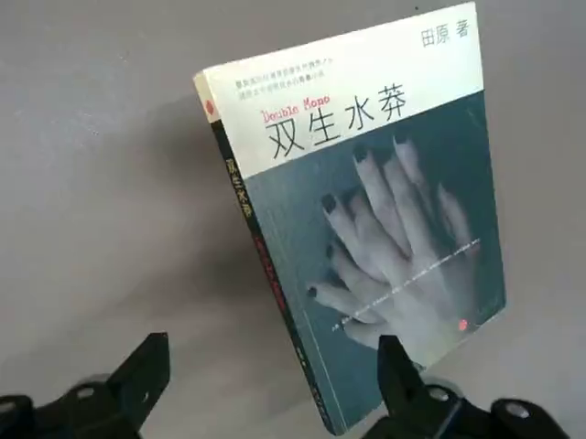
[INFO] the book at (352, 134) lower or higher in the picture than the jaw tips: Higher
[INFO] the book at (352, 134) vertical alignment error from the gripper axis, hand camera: Up by 9.3 cm
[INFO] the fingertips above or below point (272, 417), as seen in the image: Above
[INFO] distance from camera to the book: 18.7 cm
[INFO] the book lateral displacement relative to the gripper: Right by 3.8 cm
